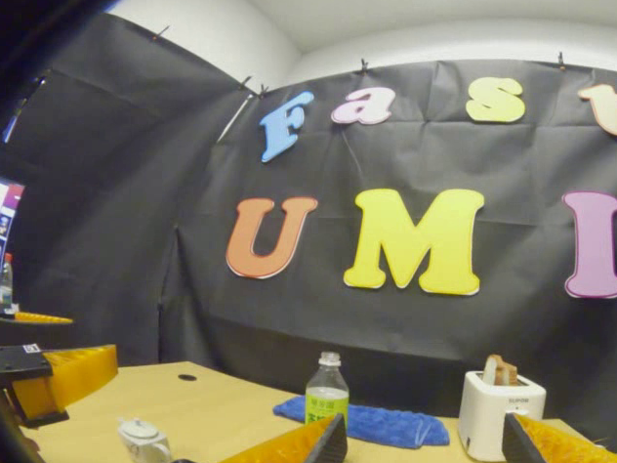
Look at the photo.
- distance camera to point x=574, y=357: 43.9 centimeters.
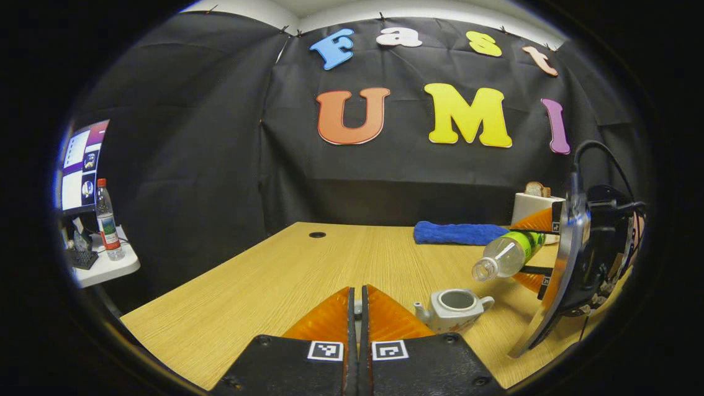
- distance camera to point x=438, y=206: 65.9 centimeters.
